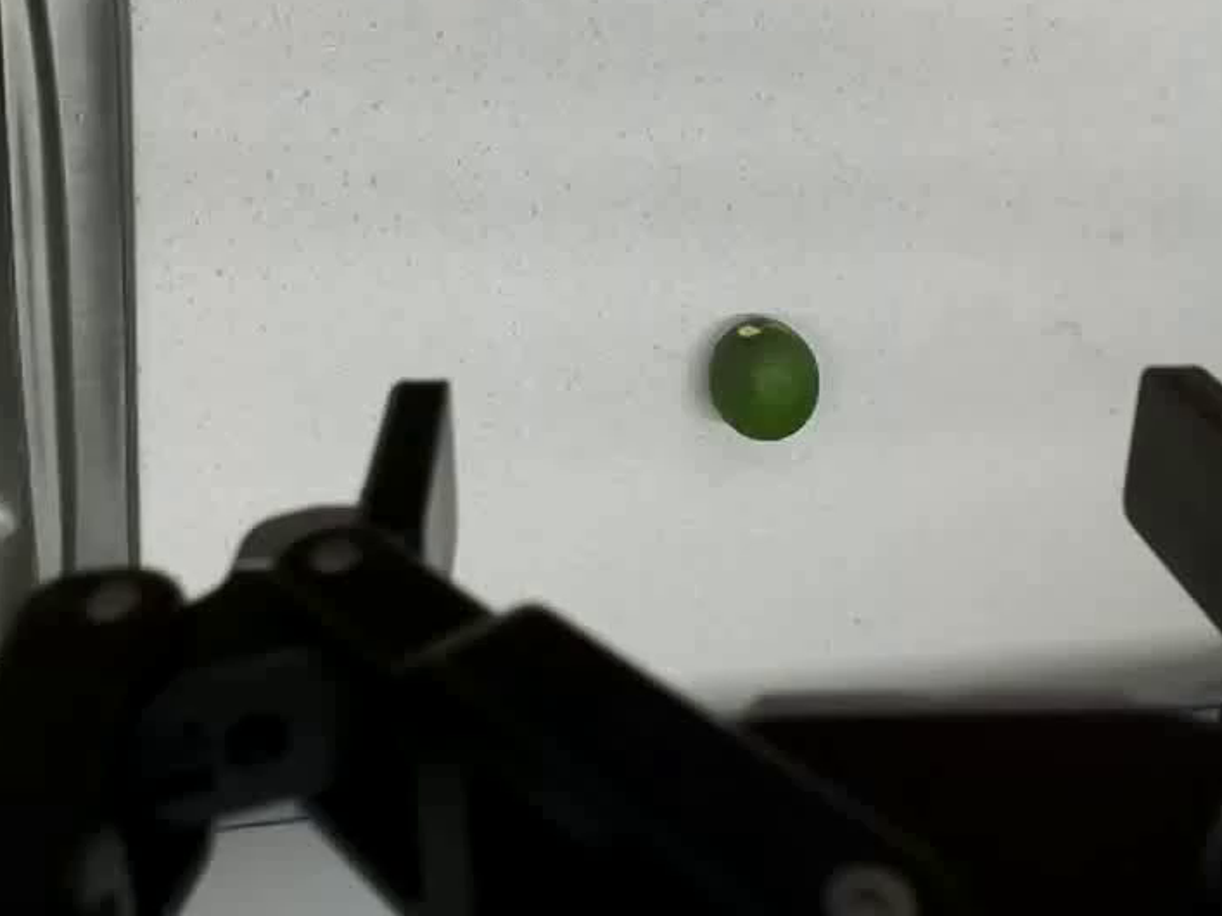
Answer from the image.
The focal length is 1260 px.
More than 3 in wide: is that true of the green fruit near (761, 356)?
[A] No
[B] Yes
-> [A]
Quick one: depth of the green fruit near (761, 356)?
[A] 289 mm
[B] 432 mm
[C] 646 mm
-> [C]
